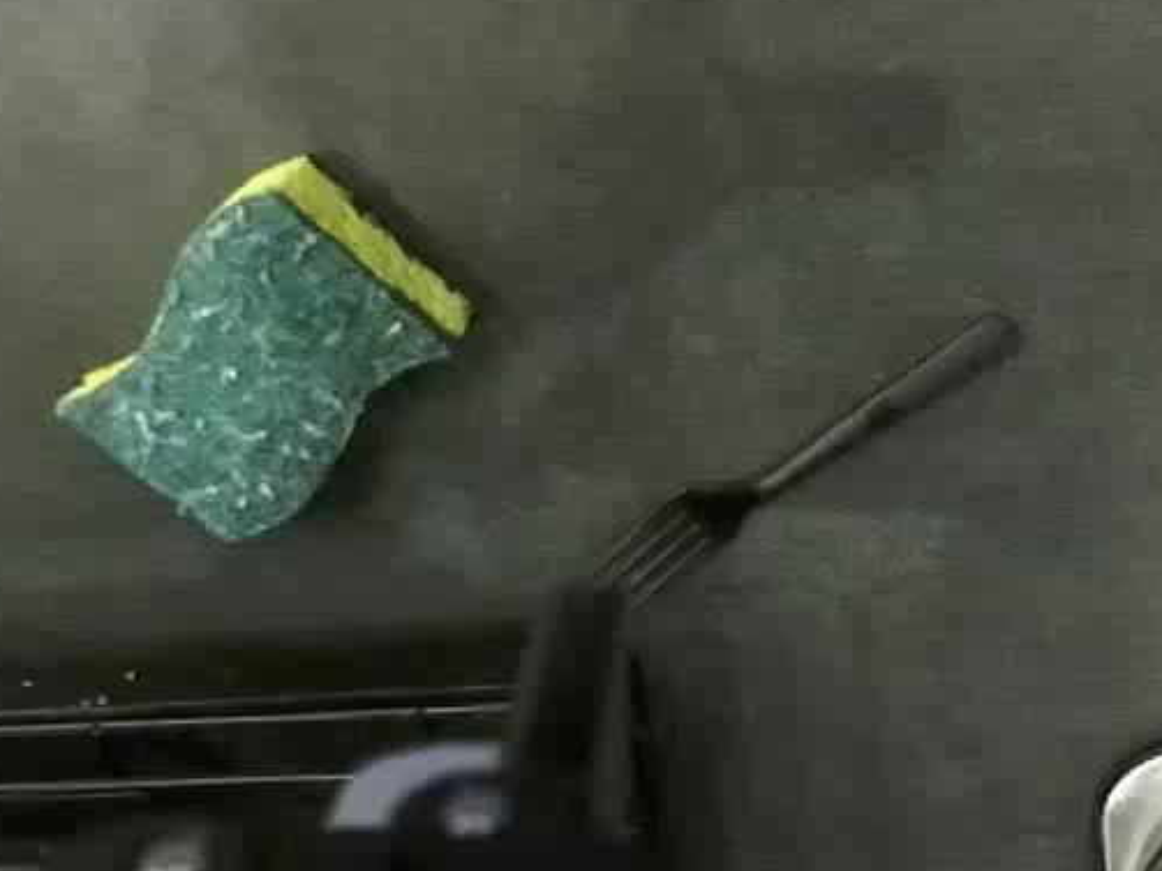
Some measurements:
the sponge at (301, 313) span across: 68 millimeters
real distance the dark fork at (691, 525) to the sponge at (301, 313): 139 millimeters
